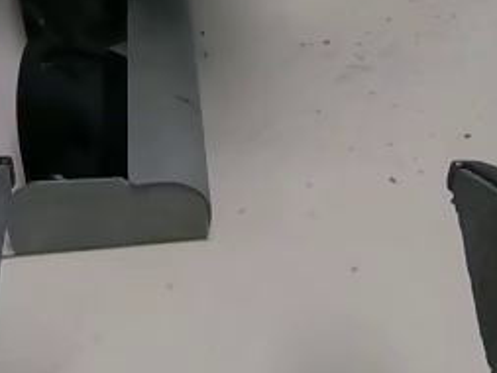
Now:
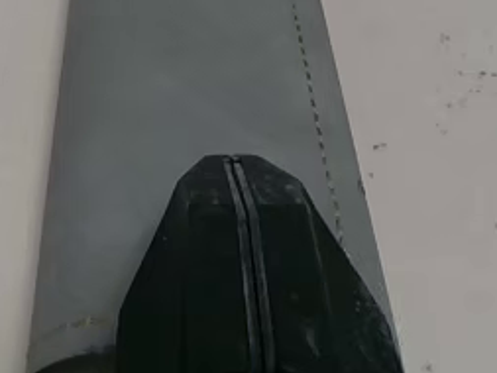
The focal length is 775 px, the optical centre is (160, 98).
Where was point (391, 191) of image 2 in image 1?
[233, 118]
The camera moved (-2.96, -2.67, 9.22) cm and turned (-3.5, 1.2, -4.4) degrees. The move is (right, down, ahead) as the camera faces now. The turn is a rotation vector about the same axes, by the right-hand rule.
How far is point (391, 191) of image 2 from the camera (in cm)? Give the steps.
Same point in image 1: (233, 118)
Lens distortion: small
Corrected for the turn = (233, 118) rotated by (3.5, -1.2, 4.4) degrees = (217, 76)
Parallax in x = 217 - 391 = -174 px
Pixels from centre = 217 - 160 = 57 px
Depth = (focal length × move right - pixels from centre × move ahead) / parallax = (775 × (-2.96) - 57 × 9.22) / (-174) = (-2294 - 525.54) / (-174) = -2819.54 / (-174) = 16.2 cm
